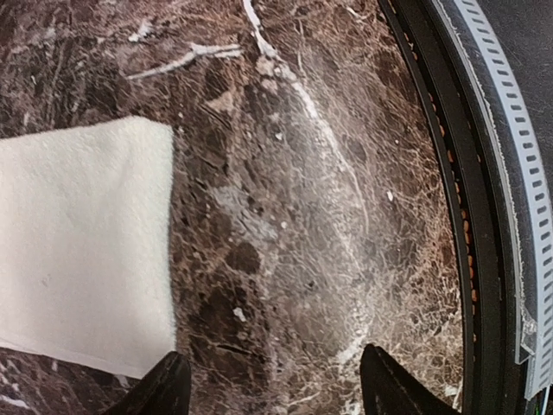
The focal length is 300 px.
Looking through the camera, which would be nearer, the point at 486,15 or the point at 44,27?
the point at 44,27

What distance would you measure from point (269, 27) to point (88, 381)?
243 millimetres

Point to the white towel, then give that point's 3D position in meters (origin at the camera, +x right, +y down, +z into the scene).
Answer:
(82, 242), at (-0.096, 0.017, 0.131)

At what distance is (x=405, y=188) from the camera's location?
16.2 centimetres

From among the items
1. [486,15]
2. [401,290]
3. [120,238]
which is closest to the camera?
[120,238]

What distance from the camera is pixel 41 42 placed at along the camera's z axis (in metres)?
0.147

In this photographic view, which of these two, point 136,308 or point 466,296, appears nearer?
point 136,308

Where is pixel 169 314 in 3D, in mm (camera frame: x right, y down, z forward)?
(-51, 55, 141)

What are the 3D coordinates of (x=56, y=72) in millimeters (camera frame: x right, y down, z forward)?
(-141, -90, 147)

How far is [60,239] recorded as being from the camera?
5.06 inches

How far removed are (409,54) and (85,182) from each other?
8.61 inches

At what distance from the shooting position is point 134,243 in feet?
0.452

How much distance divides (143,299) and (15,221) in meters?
0.087

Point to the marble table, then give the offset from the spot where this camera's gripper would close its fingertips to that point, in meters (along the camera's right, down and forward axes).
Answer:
[294, 216], offset (0.010, -0.050, 0.061)

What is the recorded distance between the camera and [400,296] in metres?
0.155

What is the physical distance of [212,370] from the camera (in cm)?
14.0

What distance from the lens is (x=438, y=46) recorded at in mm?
178

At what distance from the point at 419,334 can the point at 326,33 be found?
0.198 m

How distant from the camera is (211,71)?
0.157 metres
